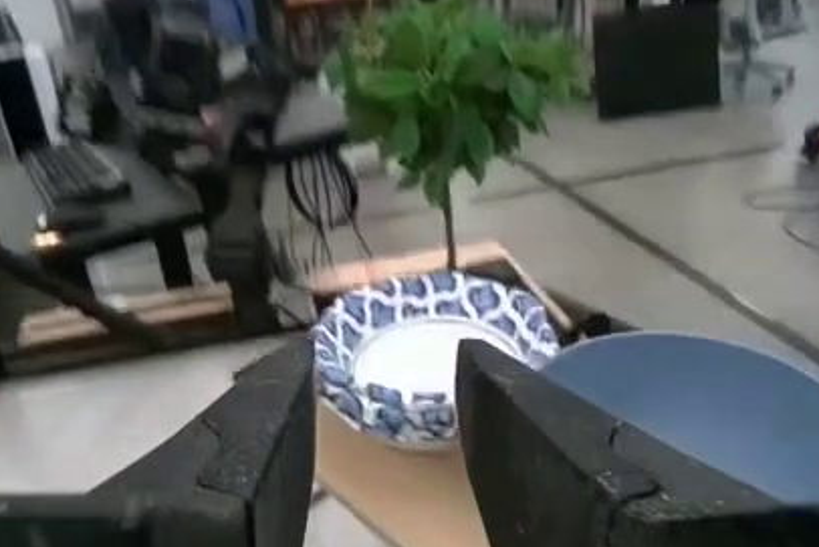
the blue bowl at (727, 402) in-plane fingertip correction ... Right by 19.4 centimeters, down by 13.4 centimeters.
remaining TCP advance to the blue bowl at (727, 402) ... 19.1 centimeters.
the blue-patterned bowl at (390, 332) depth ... 54.3 centimeters.
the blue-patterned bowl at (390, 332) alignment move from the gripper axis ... Right by 3.7 centimeters, down by 19.6 centimeters.
